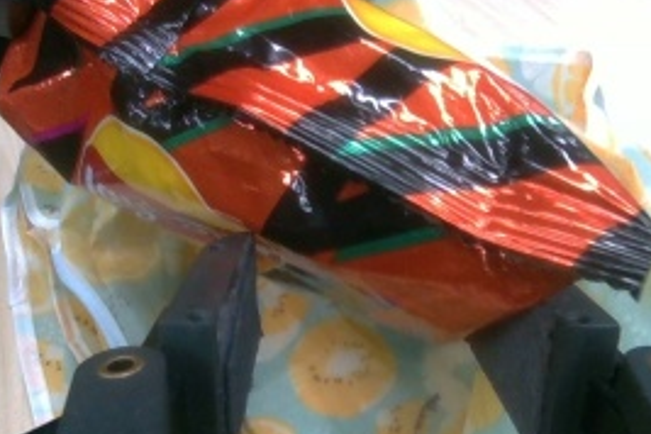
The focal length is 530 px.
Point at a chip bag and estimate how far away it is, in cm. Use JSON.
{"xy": [218, 91], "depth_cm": 8.6}
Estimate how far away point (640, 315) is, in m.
0.203
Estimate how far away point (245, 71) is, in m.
0.087
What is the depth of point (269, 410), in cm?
22.5
